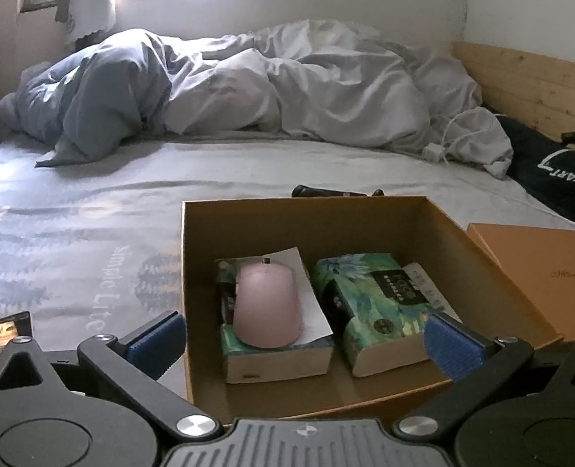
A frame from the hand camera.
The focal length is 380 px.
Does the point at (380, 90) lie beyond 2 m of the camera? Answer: no
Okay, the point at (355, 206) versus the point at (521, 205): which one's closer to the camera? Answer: the point at (355, 206)
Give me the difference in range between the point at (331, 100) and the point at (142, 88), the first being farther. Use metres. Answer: roughly 0.164 m
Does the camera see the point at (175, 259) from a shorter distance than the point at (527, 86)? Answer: yes
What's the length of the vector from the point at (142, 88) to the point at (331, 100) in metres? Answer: roughly 0.508 m
